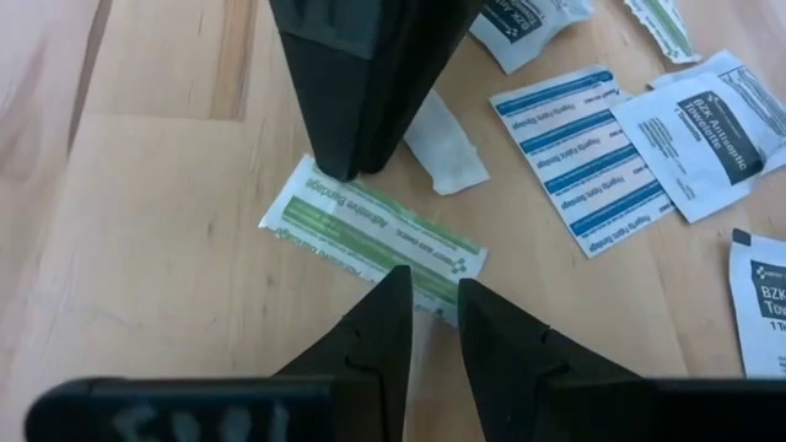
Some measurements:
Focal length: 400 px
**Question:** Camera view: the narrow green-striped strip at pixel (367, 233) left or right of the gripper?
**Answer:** left

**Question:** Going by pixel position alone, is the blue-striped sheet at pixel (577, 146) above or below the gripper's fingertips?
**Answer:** above

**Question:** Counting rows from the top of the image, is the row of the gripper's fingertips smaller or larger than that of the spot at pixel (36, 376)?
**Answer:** smaller

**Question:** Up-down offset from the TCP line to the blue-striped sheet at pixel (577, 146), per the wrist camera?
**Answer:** up 3.3 cm

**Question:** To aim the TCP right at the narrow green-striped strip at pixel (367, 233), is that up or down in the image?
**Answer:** up

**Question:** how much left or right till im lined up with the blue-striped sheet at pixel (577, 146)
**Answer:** right 5.3 cm

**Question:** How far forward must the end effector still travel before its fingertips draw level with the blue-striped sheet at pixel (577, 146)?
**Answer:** roughly 4.4 cm

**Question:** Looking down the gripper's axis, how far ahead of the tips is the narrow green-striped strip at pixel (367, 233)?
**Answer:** roughly 0.8 cm

